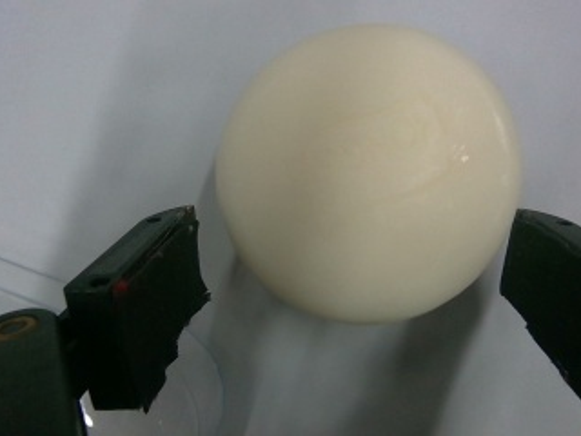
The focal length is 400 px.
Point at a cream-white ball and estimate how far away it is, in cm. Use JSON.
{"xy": [367, 158], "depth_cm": 7.9}
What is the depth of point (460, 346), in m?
0.114
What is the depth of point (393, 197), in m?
0.078
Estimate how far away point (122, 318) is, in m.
0.063
